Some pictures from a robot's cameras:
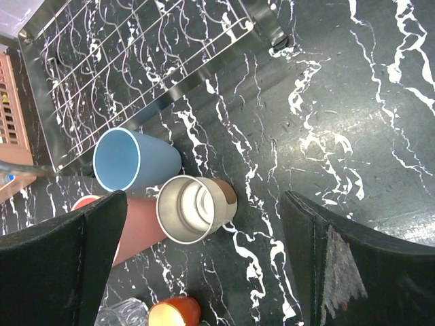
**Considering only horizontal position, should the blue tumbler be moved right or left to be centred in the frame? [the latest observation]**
Right.

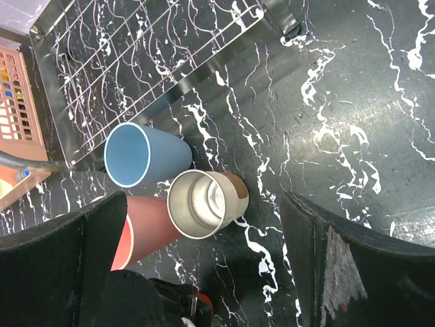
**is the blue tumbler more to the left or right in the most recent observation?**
Left.

